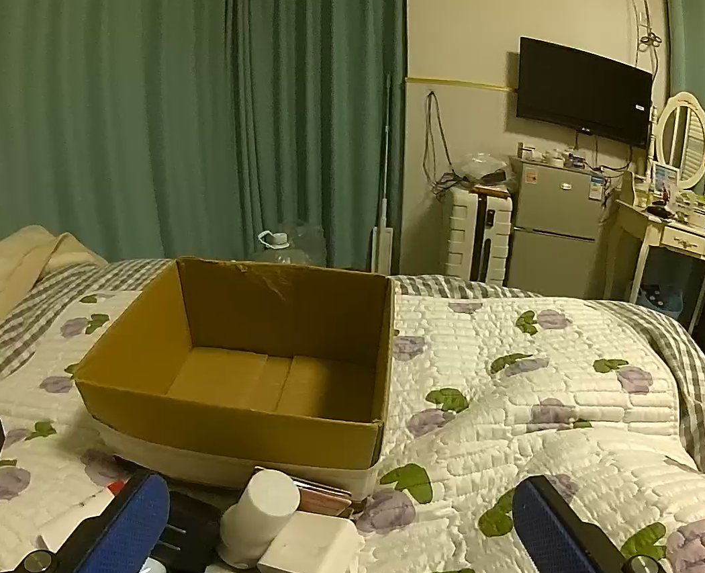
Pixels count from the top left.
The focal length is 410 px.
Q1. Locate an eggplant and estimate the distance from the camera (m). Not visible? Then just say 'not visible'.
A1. not visible

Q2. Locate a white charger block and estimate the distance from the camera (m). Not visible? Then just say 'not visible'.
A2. (309, 552), 0.21 metres

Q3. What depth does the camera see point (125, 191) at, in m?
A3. About 1.37 metres from the camera.

